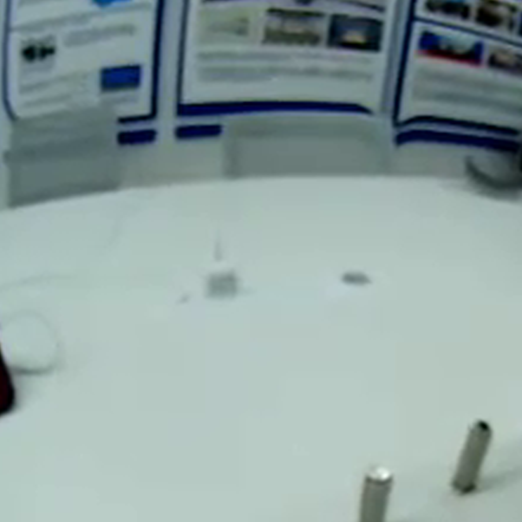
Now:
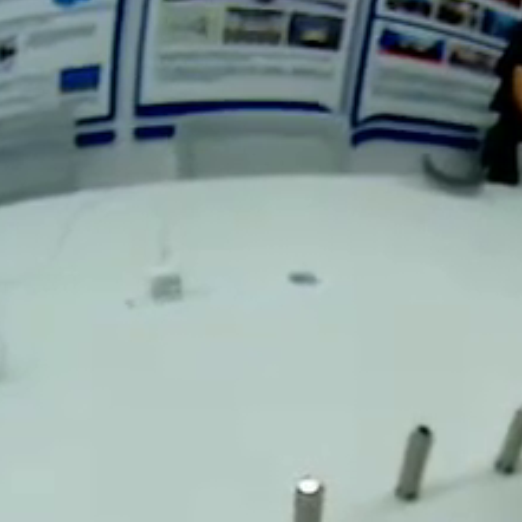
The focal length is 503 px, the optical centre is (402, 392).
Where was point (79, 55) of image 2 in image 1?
[119, 55]
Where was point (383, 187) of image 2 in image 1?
[427, 188]
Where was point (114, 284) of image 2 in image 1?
[167, 280]
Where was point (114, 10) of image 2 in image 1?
[153, 11]
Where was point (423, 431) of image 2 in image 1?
[482, 425]
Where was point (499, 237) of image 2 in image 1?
out of view
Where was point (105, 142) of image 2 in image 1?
[146, 141]
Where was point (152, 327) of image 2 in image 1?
[205, 322]
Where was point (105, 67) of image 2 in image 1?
[145, 66]
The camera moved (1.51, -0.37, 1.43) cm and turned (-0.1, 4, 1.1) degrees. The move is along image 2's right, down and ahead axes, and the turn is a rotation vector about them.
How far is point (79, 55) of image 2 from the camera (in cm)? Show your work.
In image 1: (119, 55)
Lens distortion: too large to triangulate
Depth by eye ≈ 131.0 cm
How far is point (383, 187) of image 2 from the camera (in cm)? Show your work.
In image 1: (427, 188)
Lens distortion: too large to triangulate
Depth by eye ≈ 108.3 cm
